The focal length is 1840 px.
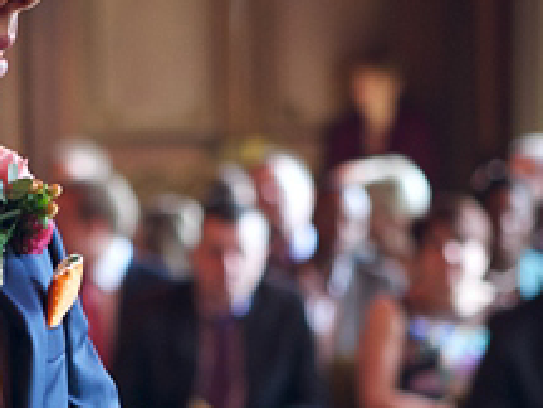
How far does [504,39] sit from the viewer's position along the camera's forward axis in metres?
10.4

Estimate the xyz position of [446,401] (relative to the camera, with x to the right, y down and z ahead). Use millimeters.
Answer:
(514, 581, 5424)

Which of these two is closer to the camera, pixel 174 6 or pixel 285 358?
pixel 285 358

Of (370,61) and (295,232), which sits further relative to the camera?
(370,61)

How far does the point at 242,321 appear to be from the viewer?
17.9 feet

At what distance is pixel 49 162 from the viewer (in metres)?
9.90

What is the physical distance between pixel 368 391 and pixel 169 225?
1491 mm

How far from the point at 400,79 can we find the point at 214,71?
1.12 meters

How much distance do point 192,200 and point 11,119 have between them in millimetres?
1336

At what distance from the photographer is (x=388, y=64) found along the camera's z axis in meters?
10.9

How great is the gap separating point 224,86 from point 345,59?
2.52 feet

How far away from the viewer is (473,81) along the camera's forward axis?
11.0 meters

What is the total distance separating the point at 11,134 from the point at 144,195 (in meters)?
1.37

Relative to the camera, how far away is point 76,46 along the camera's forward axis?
1082 centimetres

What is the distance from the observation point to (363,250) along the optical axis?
6774mm

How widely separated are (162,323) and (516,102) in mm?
4983

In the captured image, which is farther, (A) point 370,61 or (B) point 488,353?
(A) point 370,61

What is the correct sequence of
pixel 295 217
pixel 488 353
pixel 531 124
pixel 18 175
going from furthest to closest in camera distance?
pixel 531 124, pixel 295 217, pixel 488 353, pixel 18 175

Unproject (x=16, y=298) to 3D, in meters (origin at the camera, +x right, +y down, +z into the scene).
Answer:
(-0.20, 0.07, 1.45)

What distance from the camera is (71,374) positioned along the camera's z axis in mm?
1530

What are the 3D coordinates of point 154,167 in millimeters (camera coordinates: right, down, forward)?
(-697, -217, 10936)

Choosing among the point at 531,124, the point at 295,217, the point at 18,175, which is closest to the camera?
the point at 18,175

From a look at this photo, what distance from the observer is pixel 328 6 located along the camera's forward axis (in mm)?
11206
